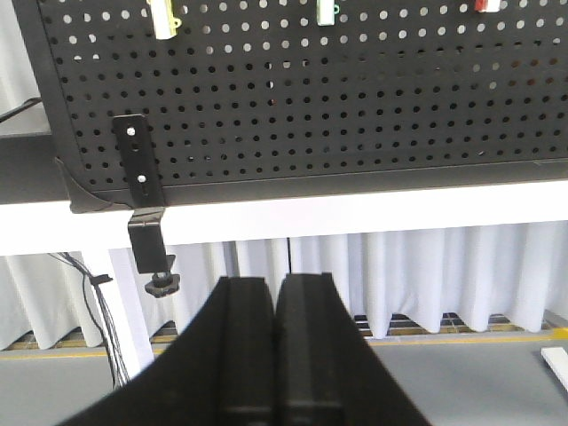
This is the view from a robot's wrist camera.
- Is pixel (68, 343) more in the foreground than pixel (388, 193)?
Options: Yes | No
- No
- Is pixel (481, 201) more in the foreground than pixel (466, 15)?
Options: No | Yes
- No
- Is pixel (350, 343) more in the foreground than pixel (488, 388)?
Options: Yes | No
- Yes
